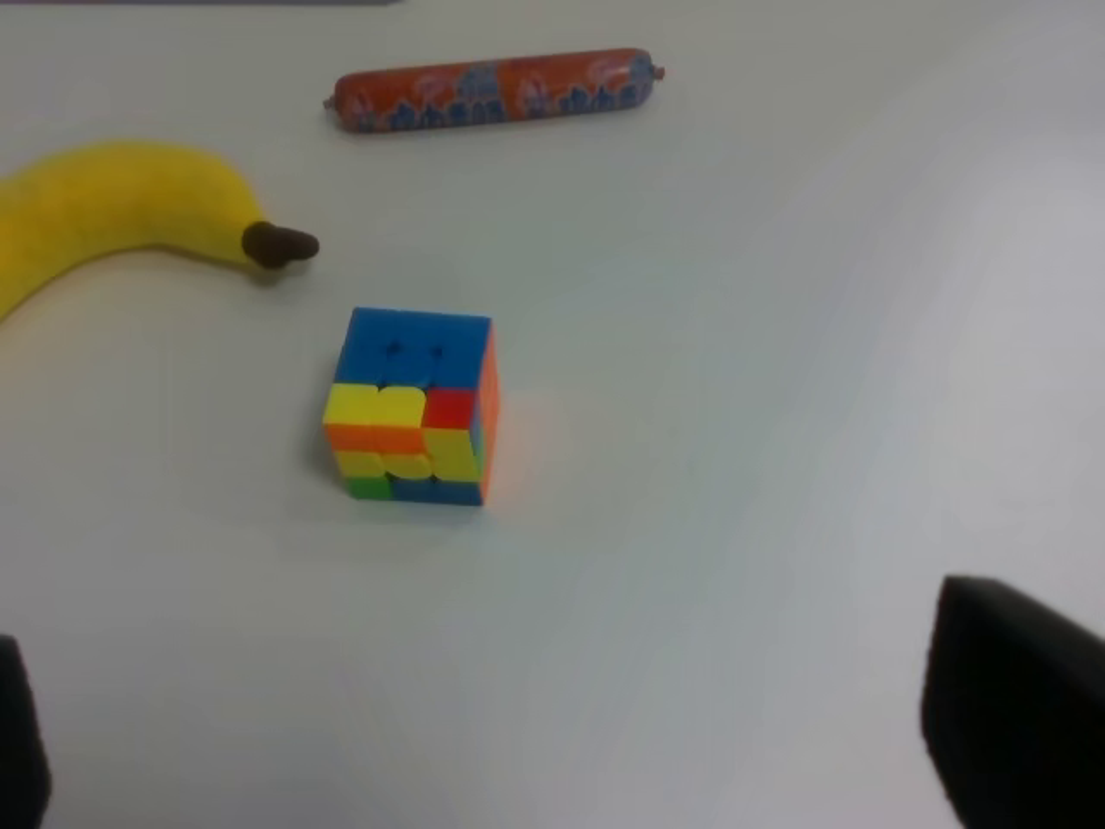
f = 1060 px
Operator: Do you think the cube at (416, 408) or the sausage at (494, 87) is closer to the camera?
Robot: The cube is closer.
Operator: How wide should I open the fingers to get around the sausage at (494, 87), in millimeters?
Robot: Probably around 35 millimeters.
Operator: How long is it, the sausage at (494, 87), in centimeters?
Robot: It's about 20.3 centimeters long.
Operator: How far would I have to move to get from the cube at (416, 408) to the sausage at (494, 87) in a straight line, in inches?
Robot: approx 11.6 inches
